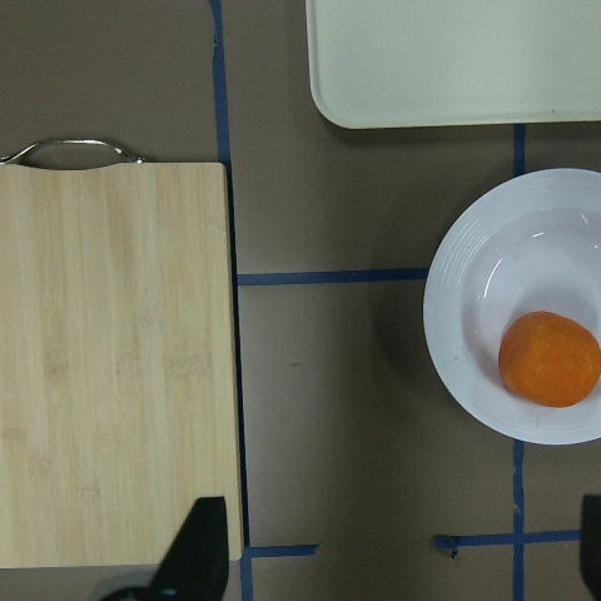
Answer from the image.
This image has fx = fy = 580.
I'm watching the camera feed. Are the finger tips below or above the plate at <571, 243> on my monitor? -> below
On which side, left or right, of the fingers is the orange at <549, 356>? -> right
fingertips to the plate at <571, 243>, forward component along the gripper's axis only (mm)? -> 332 millimetres
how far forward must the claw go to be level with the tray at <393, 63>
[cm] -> 33.0 centimetres
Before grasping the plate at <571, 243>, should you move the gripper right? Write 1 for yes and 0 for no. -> 1
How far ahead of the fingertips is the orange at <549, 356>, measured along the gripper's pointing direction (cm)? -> 27.2 centimetres
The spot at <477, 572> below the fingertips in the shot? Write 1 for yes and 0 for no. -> 1
